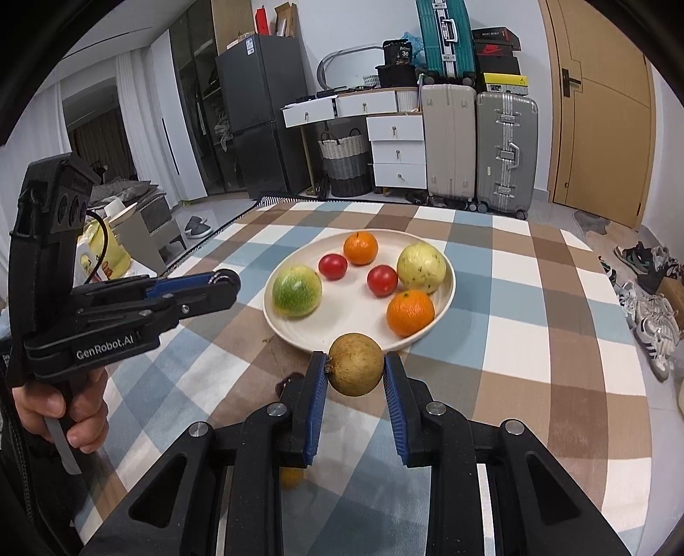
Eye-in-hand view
[INFO] rough brown fruit in view: Yes.
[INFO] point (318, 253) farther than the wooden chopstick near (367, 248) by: No wooden chopstick visible.
